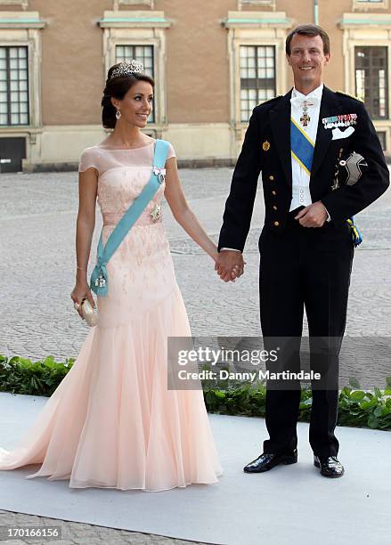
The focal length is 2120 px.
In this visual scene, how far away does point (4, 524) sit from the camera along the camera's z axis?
27.7 feet

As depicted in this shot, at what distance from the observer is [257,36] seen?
6953cm

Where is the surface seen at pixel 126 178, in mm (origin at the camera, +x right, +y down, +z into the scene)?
(-316, -427, 9611)

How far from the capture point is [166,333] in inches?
379

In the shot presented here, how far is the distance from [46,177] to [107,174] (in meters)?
50.0

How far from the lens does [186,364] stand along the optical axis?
31.5ft

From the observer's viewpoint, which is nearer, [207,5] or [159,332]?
[159,332]

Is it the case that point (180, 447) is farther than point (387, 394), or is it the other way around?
point (387, 394)

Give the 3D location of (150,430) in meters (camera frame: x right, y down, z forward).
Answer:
(-0.20, 0.70, 9.34)

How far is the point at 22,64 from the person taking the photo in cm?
6613

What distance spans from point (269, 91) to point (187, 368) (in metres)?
62.2

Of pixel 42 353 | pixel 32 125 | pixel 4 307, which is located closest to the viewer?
pixel 42 353

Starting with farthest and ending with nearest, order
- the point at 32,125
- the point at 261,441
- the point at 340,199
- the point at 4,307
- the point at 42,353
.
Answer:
the point at 32,125 > the point at 4,307 > the point at 42,353 > the point at 261,441 > the point at 340,199

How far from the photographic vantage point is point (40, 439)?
32.5 ft

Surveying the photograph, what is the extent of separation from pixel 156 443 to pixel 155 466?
0.10 m

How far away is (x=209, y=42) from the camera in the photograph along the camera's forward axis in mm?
68298

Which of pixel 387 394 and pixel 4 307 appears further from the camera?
pixel 4 307

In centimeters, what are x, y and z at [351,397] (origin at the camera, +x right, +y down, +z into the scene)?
(86, 69, 1169)

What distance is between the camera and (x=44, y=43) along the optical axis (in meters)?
65.6

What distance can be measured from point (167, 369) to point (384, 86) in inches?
2548

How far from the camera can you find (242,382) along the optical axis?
501 inches

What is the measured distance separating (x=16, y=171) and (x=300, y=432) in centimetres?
5511

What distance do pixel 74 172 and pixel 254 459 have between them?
180ft
